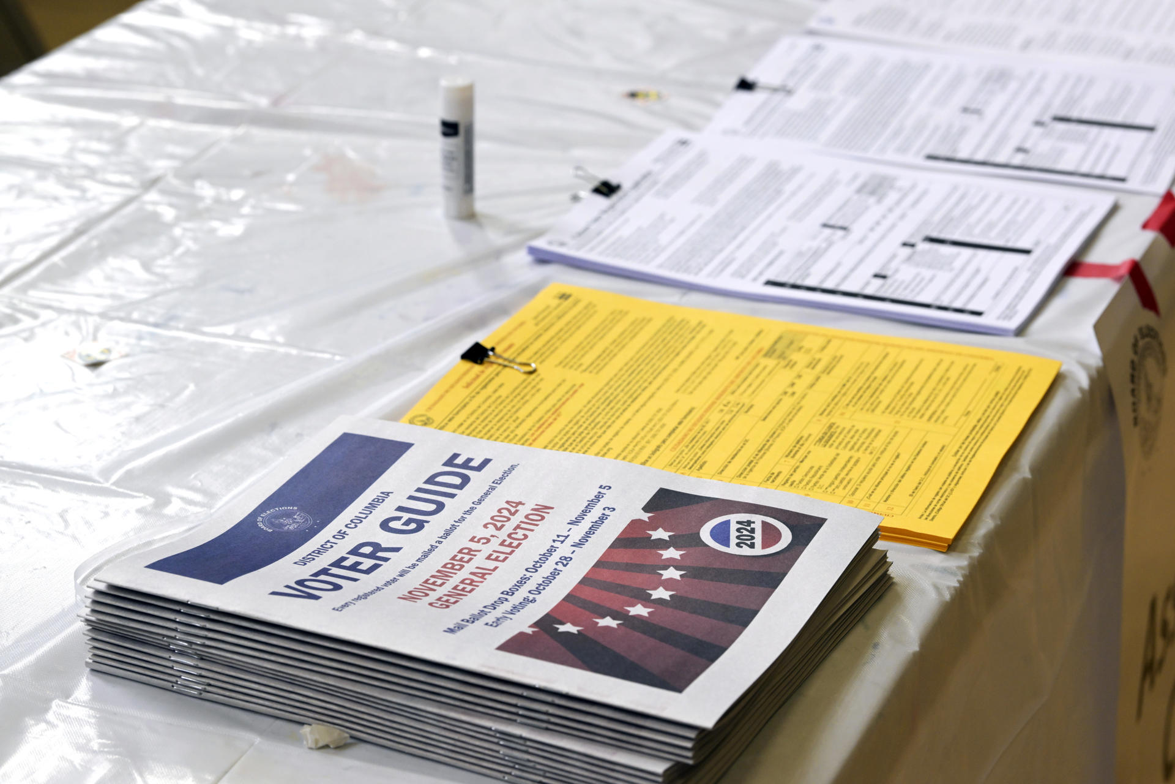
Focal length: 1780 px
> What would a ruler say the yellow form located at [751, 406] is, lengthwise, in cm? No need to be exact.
26
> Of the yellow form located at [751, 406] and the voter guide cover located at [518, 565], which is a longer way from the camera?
yellow form
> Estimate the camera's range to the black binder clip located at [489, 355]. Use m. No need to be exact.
0.84
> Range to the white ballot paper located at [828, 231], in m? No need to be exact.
0.95
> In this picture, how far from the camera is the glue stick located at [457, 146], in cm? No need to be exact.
96
